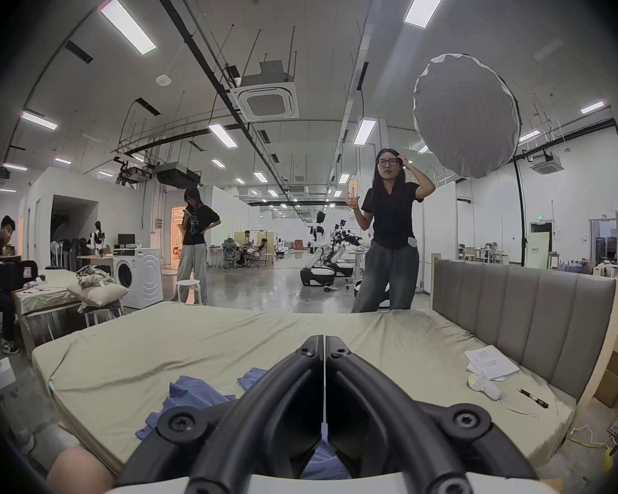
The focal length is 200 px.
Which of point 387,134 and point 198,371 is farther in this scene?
point 387,134

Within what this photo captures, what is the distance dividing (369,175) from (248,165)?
5128 mm

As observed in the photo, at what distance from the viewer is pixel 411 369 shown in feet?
1.83

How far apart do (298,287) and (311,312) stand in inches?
64.61

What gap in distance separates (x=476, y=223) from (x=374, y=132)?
6.33 m

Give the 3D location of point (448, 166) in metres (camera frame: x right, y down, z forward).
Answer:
(0.991, -0.589, 1.166)

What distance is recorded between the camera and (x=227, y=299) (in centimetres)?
332.5

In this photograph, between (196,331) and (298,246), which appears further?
(298,246)

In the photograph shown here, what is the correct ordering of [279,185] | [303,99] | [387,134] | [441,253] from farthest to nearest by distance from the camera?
[279,185], [387,134], [303,99], [441,253]

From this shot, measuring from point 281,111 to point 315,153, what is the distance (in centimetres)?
511.5

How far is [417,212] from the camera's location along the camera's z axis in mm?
3555

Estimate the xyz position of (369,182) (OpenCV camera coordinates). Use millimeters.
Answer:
(1994, -2177, 6466)

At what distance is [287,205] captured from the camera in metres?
8.71

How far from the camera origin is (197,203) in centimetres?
253.6

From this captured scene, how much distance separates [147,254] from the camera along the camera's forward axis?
2.39 m

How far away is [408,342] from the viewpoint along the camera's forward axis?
75.9 centimetres

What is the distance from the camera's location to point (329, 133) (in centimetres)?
697.1

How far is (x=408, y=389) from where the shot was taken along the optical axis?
456mm

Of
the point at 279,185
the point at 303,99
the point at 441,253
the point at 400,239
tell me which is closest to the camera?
the point at 400,239

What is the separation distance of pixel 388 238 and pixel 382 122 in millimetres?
6829

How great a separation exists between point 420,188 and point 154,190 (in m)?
8.89

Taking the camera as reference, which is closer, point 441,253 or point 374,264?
point 374,264

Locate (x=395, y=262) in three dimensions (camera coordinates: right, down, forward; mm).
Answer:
(554, 96, 1236)
